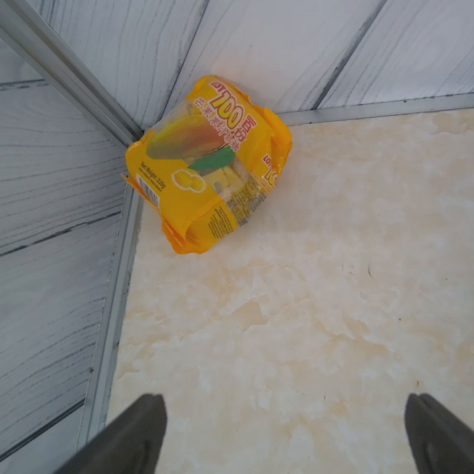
[request] How much distance separates the camera from the yellow bag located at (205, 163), in mm?
[reply] 286
[request] Which direction, up or down in its own view, must the hand go to point right at the yellow bag?
[reply] up
[request] The yellow bag: left or right of the hand?
[reply] left
